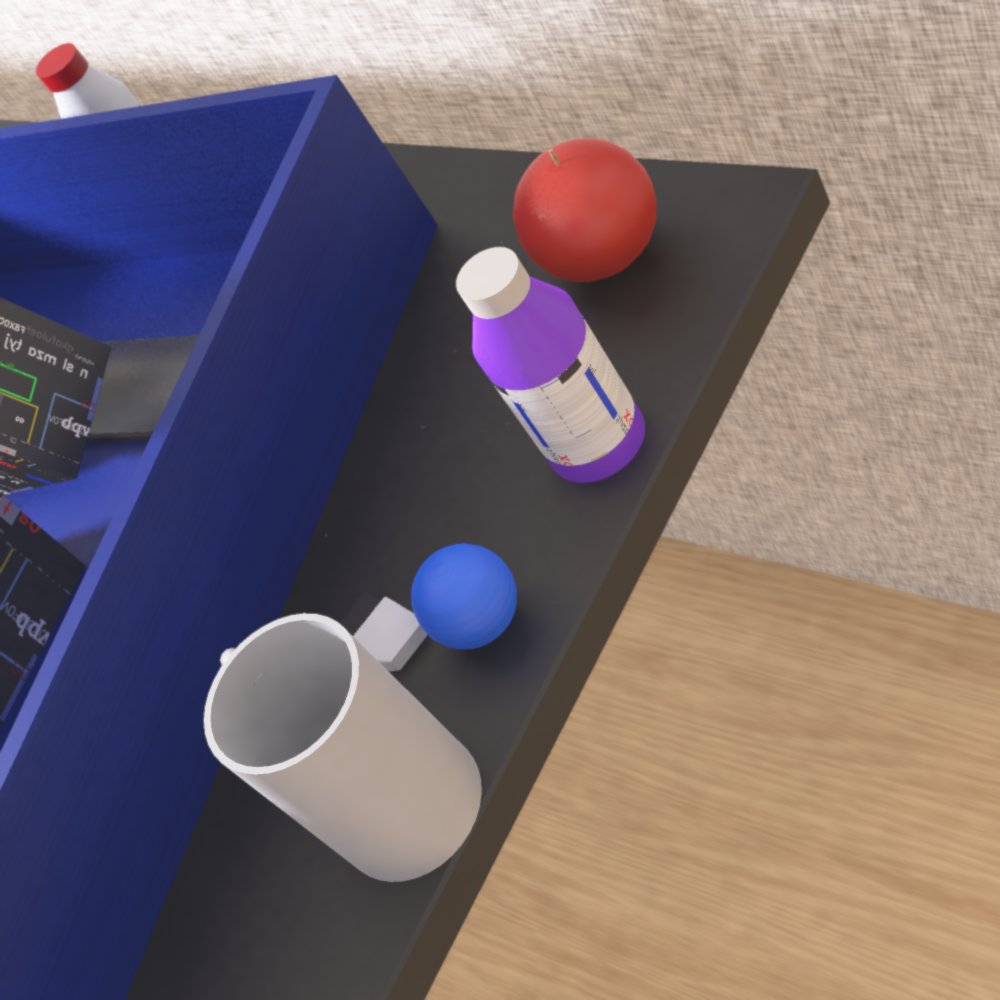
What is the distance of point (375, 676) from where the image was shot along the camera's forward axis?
632 millimetres

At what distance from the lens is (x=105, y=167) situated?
3.177ft

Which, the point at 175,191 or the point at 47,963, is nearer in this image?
the point at 47,963

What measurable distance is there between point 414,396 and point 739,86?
1.375ft

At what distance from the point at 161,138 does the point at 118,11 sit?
59.1 centimetres

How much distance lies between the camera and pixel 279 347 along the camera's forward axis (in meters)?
0.810

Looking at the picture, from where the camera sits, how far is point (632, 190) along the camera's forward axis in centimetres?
80.3

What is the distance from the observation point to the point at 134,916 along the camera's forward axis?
723 millimetres

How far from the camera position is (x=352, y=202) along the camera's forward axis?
0.863m

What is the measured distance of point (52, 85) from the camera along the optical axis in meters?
0.974

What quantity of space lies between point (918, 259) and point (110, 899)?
78.3cm

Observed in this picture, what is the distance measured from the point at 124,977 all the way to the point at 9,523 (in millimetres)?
259

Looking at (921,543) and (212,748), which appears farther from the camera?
(921,543)

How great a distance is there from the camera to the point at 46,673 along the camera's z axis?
2.241 feet

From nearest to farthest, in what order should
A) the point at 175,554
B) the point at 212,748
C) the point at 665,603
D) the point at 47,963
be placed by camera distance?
the point at 212,748 < the point at 47,963 < the point at 175,554 < the point at 665,603

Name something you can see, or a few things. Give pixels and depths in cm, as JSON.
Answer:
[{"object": "plug", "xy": [384, 630], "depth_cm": 76.0}, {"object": "mug", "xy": [361, 767], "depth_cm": 62.5}]

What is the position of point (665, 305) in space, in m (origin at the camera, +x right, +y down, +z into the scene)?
(0.086, -0.101, 0.817)

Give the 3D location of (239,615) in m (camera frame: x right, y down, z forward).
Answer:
(-0.129, 0.057, 0.785)
